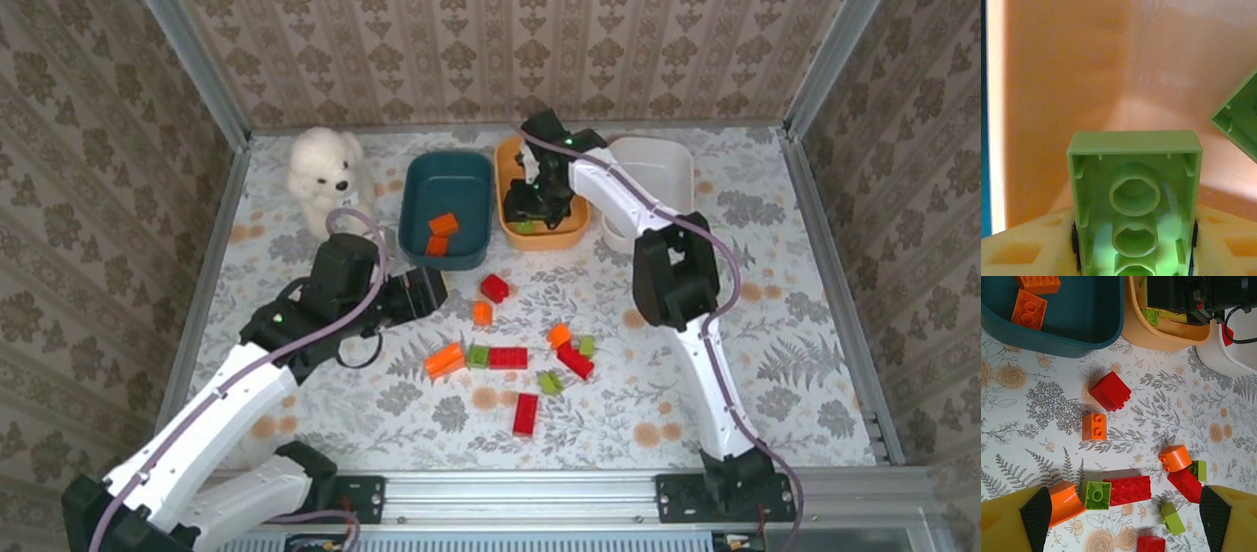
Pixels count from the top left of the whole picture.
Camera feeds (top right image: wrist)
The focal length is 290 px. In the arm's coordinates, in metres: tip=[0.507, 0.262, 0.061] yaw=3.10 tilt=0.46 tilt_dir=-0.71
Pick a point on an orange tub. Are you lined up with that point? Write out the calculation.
Orange tub: pixel (1078, 46)
Spot straight below the gripper: (1134, 219)
Error right in the picture ≈ -0.018 m
Error up in the picture ≈ 0.056 m
Picture right, in the arm's axes = (cos(yaw), sin(yaw)) = (cos(3.10), sin(3.10)) = (-0.999, 0.042)
Picture up, in the arm's axes = (-sin(yaw), cos(yaw)) = (-0.042, -0.999)
Move = error right · picture right + error up · picture up = -0.018 · (-0.999, 0.042) + 0.056 · (-0.042, -0.999) = (0.016, -0.057) m
Goal = tip + move = (0.507, 0.262) + (0.016, -0.057) = (0.523, 0.205) m
Length of the move = √(0.016² + (-0.057)²) = 0.059 m
Lined up (within 0.02 m)? 0.059 ≥ 0.02, so no
